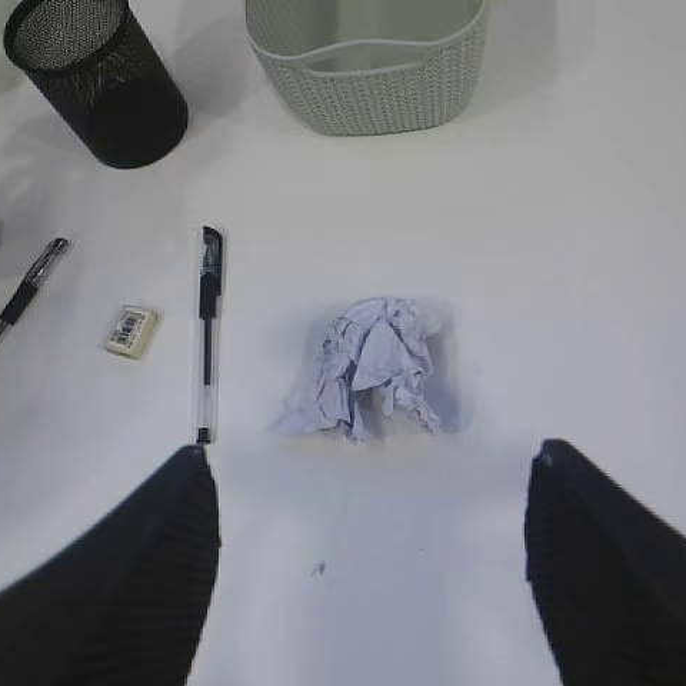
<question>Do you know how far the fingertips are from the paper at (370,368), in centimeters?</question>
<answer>26.4 cm</answer>
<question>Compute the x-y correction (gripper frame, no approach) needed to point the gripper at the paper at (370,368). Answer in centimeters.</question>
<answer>0.7 cm right and 11.2 cm down</answer>
